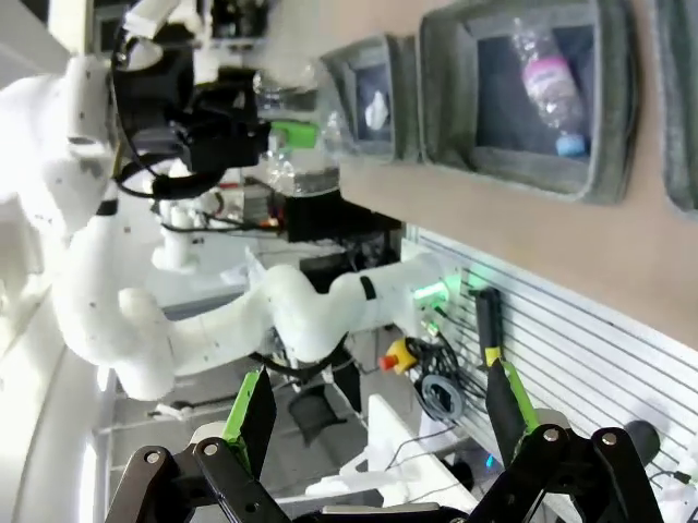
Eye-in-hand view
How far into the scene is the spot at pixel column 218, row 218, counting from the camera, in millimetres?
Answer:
2026 millimetres.
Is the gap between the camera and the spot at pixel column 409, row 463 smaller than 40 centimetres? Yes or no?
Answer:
No.
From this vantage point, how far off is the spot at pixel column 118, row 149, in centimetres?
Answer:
28.2 centimetres.
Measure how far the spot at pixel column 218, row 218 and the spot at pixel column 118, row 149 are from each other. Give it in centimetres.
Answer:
182.0 centimetres.
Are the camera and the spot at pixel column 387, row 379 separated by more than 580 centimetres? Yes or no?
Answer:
No.
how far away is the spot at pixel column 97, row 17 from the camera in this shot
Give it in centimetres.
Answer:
405.5 centimetres.
